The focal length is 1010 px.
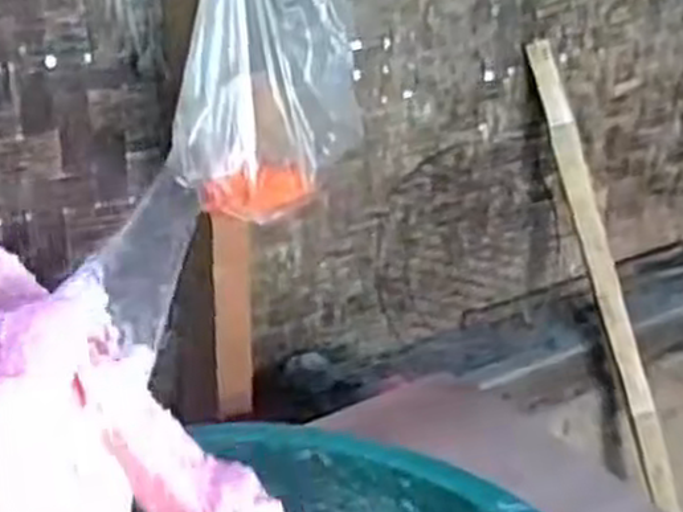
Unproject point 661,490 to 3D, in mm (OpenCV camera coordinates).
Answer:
(377, 282, 1300)

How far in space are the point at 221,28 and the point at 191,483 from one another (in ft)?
2.120

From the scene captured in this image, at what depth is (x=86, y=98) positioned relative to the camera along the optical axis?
0.932 meters

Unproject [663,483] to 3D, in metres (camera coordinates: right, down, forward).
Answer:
(0.378, 0.273, 1.296)

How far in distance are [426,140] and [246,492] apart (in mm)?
956

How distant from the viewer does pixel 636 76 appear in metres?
1.326

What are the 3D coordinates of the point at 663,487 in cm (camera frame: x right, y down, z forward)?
(37.9, 27.8, 129.7)

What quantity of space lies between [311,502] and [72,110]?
470 mm

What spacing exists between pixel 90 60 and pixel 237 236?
218 millimetres

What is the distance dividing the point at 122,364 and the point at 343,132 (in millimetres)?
699

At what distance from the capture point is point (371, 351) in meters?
1.257

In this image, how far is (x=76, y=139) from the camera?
94.6 centimetres

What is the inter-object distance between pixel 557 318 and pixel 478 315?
109mm

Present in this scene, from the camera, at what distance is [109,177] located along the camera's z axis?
3.235 ft

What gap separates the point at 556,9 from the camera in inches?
47.13

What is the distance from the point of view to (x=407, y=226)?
121.2cm

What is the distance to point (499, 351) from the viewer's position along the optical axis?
4.416ft

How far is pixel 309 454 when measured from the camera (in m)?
0.647
